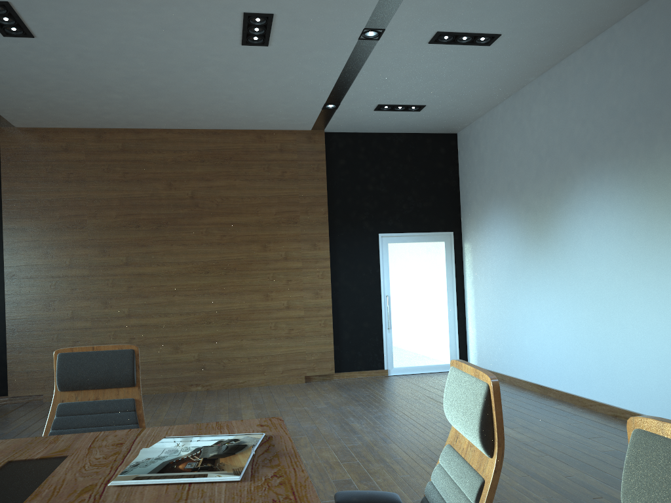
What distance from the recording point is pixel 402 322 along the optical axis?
889 centimetres

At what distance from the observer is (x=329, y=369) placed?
8535 mm

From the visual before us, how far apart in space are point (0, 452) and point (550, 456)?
3744mm

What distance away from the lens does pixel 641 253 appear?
5192mm

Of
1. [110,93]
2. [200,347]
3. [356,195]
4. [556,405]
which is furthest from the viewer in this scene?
[356,195]

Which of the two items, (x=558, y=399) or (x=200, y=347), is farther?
(x=200, y=347)

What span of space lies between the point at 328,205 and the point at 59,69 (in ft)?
13.2

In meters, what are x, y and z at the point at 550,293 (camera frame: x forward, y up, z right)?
(6.68, -0.17, 2.47)

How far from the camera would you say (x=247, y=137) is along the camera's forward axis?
840 cm

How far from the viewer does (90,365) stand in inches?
110

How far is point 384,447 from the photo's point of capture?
16.0 feet

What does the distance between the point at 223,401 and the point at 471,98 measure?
16.3 ft

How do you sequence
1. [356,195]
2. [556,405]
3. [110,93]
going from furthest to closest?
1. [356,195]
2. [110,93]
3. [556,405]

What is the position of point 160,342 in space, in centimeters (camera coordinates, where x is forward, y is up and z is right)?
(810, -90, -245)

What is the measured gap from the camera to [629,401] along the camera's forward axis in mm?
5430

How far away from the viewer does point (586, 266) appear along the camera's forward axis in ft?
19.7

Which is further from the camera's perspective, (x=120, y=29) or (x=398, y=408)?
(x=398, y=408)

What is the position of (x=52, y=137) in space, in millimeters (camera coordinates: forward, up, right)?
(7913, 1916, -3854)

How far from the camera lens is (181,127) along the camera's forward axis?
8157mm

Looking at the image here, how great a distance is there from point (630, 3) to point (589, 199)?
1804 mm

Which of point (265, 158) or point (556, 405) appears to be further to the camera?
point (265, 158)

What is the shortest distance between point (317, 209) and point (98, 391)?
237 inches

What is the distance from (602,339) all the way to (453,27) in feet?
11.0
